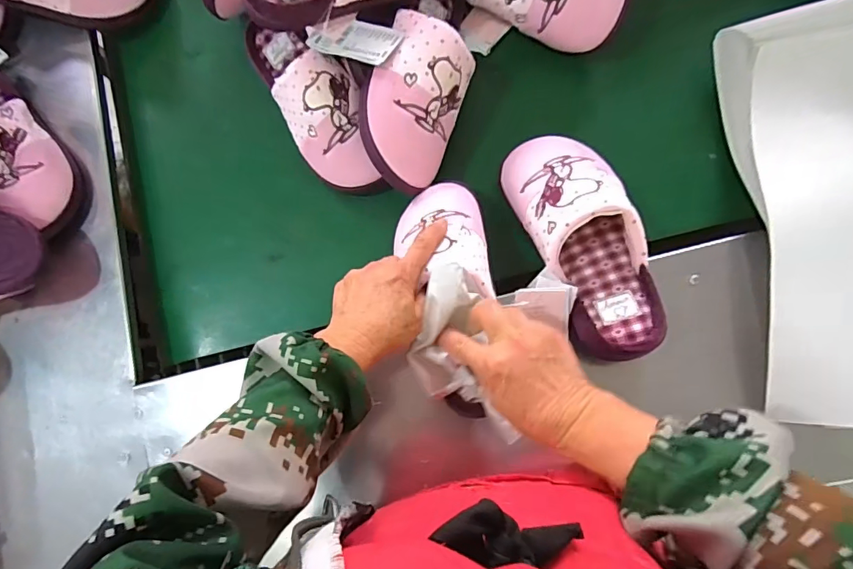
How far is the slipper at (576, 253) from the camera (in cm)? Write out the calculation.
Edges: (541, 136), (642, 357)
Physical size parallel to the image plane ≈ 22.4 cm
Apparent size = √((642 - 541)² + (357 - 136)²) = 243 px
Focal length ≈ 460 px
Distance = focal length × physical size / apparent size = 460 × 22.4 / 243 = 42.4 cm
